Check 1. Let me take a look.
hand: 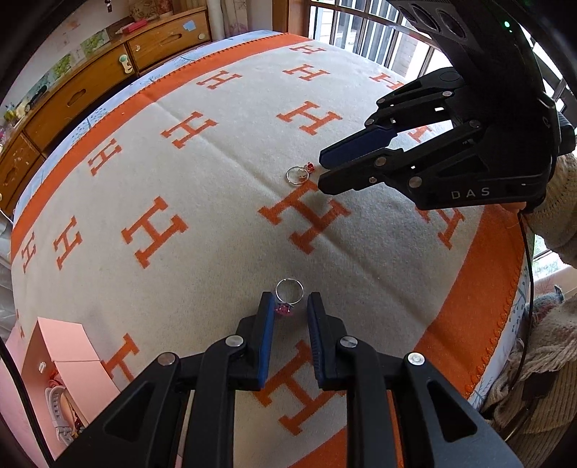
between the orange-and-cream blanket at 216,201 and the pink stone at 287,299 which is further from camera the orange-and-cream blanket
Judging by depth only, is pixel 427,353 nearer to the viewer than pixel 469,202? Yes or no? no
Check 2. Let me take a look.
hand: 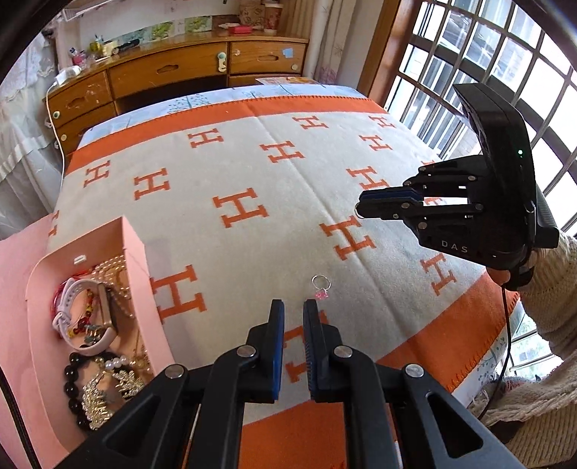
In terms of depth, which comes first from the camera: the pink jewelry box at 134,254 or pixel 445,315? the pink jewelry box at 134,254
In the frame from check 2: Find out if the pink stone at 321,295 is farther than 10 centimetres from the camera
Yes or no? yes
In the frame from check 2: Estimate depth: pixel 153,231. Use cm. roughly 20.4 centimetres
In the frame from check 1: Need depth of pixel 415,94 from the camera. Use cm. roughly 11.0 centimetres
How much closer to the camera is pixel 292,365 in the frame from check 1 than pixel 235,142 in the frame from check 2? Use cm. 18.4 centimetres
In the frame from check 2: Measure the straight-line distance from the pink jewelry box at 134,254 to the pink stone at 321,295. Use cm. roughly 15.9 centimetres
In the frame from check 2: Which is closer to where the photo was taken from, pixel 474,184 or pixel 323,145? pixel 474,184
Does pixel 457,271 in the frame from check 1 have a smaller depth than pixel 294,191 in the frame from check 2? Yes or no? yes
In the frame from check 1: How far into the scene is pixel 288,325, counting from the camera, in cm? roughly 12.4 centimetres
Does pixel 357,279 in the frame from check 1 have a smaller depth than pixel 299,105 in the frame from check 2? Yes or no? yes
